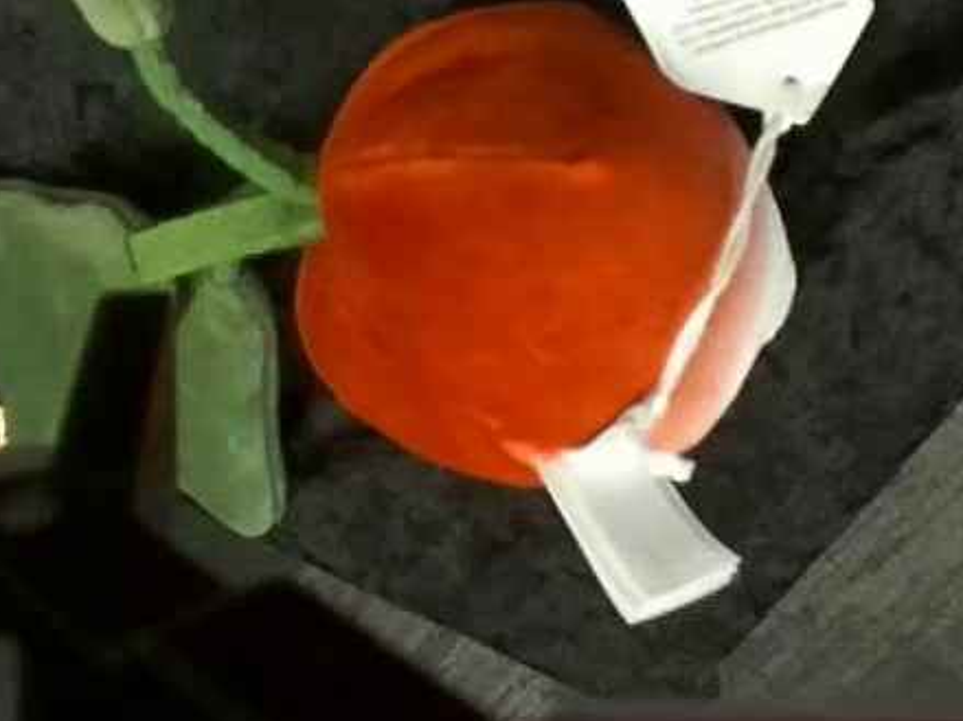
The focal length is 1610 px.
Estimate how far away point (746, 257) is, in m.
0.25
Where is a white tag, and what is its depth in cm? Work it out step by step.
Position in the image: (654, 555)
Edge pixels: (584, 551), (679, 497)
Apparent size = sqrt((679 - 584)^2 + (551 - 497)^2) = 109 px
Real size ≈ 1.7 cm
Depth = focal length * real size / apparent size = 1610 * 1.7 / 109 = 25.1 cm
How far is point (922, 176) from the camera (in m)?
0.29
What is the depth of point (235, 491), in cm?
33.9
